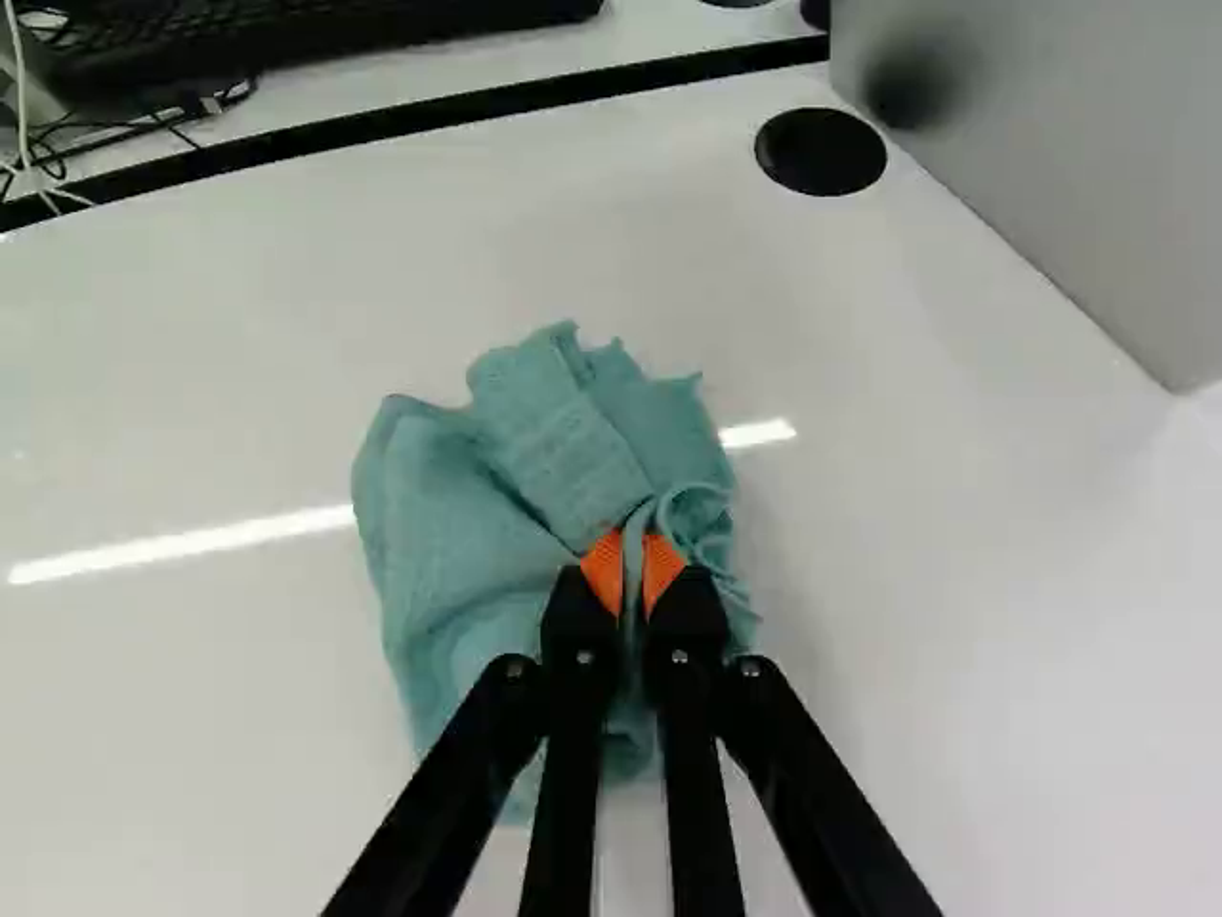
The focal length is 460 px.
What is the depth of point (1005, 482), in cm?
22.5
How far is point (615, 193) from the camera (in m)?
0.304
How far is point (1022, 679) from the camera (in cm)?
19.3
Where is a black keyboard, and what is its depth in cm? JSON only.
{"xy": [289, 39], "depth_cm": 33.7}
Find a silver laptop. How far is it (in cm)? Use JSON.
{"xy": [1070, 170], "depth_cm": 22.0}
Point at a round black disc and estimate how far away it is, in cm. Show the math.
Pixel: (820, 151)
Edge pixels: (755, 151), (884, 151)
Apparent span = 884 − 755 = 129 px
True span ≈ 9.0 cm
Depth = focal length × true span / apparent span = 460 × 9.0 / 129 = 32.1 cm
